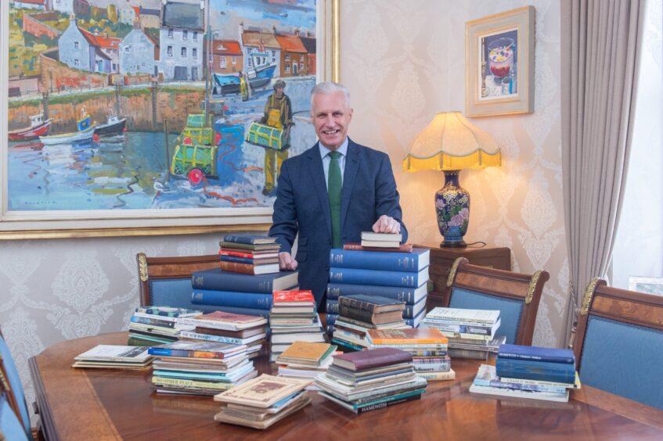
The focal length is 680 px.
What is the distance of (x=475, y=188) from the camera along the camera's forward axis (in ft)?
14.1

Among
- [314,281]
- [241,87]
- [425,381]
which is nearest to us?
[425,381]

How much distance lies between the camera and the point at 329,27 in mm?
4066

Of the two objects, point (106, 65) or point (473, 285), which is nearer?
point (473, 285)

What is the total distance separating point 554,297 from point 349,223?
1.34m

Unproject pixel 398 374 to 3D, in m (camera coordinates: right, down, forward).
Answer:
(0.16, 0.37, 1.65)

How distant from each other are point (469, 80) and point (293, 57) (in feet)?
3.70

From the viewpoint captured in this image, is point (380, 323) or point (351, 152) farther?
point (351, 152)

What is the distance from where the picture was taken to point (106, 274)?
3549 millimetres

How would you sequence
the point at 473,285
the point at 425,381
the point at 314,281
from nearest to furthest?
1. the point at 425,381
2. the point at 473,285
3. the point at 314,281

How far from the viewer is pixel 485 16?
13.6ft

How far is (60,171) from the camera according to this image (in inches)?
131

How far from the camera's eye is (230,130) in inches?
149

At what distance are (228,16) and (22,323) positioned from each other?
6.29 feet

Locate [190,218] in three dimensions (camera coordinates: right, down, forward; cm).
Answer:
(-76, -1, 368)

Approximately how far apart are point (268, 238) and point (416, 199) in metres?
2.33

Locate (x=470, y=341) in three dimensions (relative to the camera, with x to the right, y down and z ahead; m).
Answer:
(0.41, 0.36, 2.04)

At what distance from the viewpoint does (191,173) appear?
3678 millimetres

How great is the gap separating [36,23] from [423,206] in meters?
2.53

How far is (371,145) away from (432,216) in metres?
0.66

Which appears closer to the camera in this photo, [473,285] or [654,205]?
[473,285]

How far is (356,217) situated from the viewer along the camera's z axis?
10.4 ft

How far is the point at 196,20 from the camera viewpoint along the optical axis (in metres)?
3.65
